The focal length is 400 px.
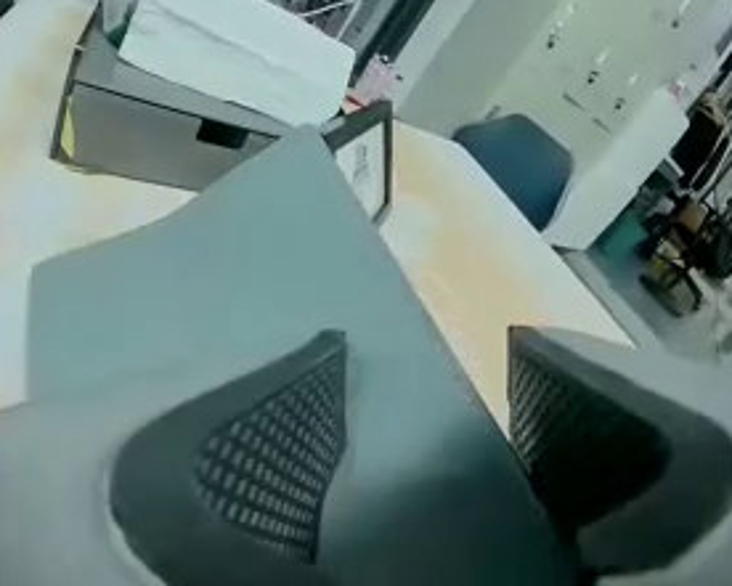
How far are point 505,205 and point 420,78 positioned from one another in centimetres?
116.7

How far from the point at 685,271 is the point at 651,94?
1962 mm

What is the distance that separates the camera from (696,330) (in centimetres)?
242.4

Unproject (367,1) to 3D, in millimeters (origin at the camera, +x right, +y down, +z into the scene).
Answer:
(-43, -1455, 1663)

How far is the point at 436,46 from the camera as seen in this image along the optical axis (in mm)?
1426

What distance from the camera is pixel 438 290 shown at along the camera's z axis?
0.37 metres

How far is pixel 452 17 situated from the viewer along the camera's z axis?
4.443 feet

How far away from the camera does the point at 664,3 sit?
1.02m

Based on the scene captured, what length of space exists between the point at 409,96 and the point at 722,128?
2.93 m

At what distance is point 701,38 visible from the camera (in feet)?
4.04

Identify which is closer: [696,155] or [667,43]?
[667,43]

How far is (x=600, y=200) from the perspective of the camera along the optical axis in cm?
193.9

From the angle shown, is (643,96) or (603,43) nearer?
(603,43)

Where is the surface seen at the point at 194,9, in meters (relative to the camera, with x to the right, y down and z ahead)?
(-0.120, -0.170, 0.208)

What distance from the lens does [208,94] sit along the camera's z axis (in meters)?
0.24

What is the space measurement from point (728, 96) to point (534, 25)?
4171 mm

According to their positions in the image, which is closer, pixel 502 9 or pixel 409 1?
pixel 502 9
